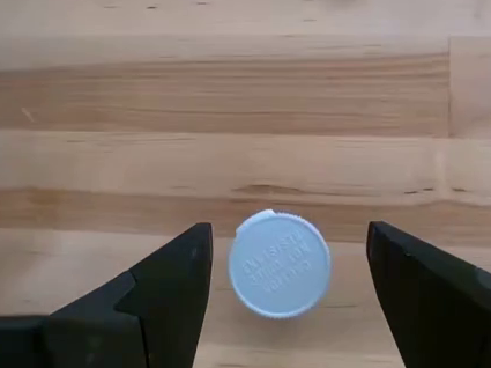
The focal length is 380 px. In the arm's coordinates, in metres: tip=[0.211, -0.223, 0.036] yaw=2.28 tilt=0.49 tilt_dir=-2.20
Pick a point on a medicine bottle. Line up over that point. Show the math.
Medicine bottle: pixel (280, 262)
Going straight down, the gripper lands at: (295, 235)
Error right in the picture: about -0.003 m
Error up in the picture: about -0.007 m
Picture right, in the arm's axes = (cos(yaw), sin(yaw)) = (cos(2.28), sin(2.28)) = (-0.651, 0.759)
Picture up, in the arm's axes = (-sin(yaw), cos(yaw)) = (-0.759, -0.651)
Move = error right * picture right + error up * picture up = -0.003 * (-0.651, 0.759) + (-0.007) * (-0.759, -0.651) = (0.007, 0.002) m
New position = tip + move = (0.211, -0.223) + (0.007, 0.002) = (0.218, -0.221) m
Length of the move = sqrt(0.007^2 + 0.002^2) = 0.007 m
Lined up already (within 0.02 m)? 0.007 < 0.02, so yes
